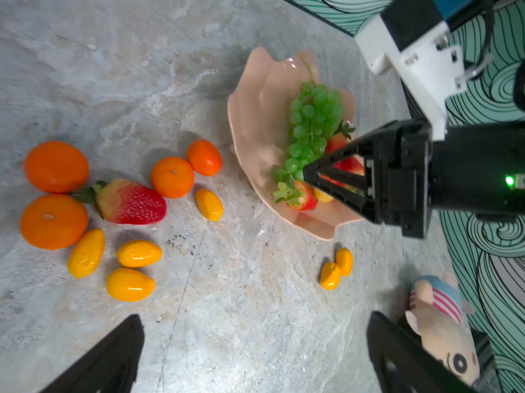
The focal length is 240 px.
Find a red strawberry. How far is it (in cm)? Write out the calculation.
Position in the image: (127, 203)
Endpoints: (130, 223), (132, 181)
Span in the image = sqrt((132 - 130)^2 + (223 - 181)^2) = 42 px
Physical span ≈ 3.7 cm
Depth = focal length * physical span / span in the image = 240 * 3.7 / 42 = 21.1 cm
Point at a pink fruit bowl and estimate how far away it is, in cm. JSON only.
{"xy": [271, 80], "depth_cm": 33.6}
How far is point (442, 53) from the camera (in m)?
0.155
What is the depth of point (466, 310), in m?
0.411
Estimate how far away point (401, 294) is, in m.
0.435
